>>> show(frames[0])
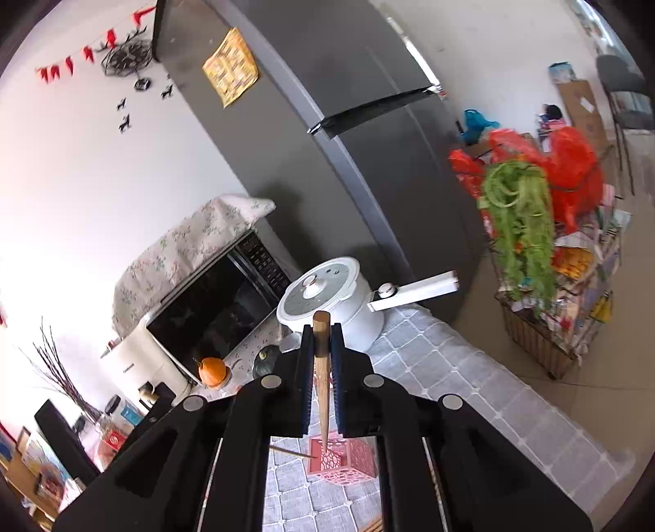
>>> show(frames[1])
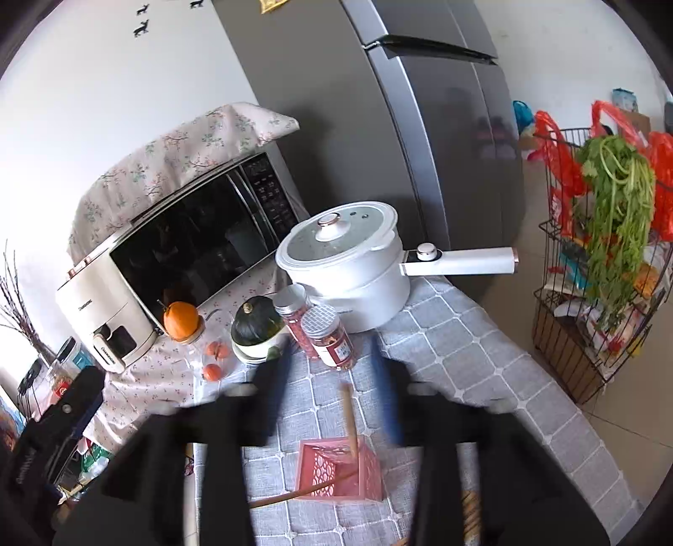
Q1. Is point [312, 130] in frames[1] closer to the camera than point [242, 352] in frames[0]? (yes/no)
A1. Yes

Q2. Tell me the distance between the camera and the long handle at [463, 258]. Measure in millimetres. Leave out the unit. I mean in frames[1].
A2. 386

